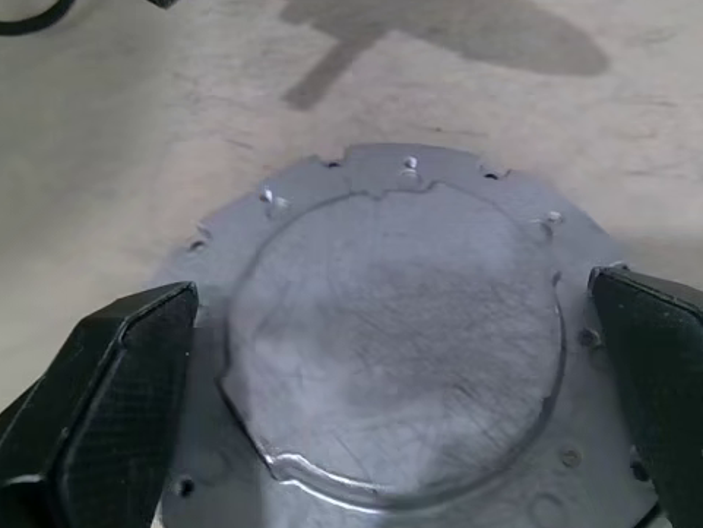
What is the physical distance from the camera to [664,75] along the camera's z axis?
156 millimetres

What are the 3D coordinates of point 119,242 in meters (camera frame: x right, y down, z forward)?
(-0.059, -0.006, 0.143)

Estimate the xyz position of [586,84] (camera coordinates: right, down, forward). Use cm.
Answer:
(6.4, -4.9, 15.7)

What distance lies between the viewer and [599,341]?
98 millimetres

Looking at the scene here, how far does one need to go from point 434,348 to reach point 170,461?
4.6 centimetres

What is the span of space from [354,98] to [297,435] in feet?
0.340

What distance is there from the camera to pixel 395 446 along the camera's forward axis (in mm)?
89

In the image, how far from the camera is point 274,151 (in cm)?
15.4

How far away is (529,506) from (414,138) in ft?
0.321

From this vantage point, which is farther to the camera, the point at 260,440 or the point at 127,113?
the point at 127,113

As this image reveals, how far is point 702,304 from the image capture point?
0.076m

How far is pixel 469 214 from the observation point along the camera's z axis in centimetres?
11.1

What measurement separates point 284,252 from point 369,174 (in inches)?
0.99

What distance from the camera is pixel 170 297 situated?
0.307 feet

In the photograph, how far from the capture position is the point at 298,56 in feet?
0.564

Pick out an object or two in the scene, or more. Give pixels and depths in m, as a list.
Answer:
- lid (401,361): 0.097 m

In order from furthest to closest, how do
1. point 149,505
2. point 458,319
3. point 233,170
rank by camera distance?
point 233,170 > point 458,319 > point 149,505

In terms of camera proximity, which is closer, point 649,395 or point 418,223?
point 649,395
